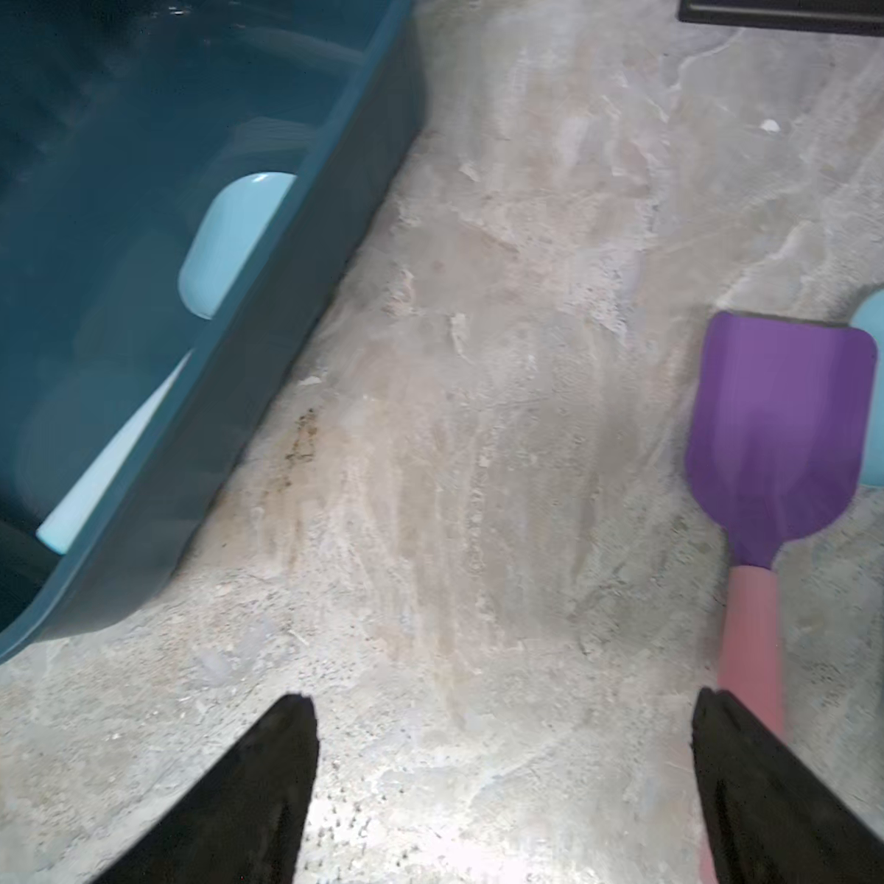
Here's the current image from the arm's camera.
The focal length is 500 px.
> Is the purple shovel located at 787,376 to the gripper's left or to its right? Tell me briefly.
The purple shovel located at 787,376? right.
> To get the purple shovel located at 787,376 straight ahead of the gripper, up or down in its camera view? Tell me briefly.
Up, in the camera frame.
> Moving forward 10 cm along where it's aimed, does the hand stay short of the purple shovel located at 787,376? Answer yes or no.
Yes
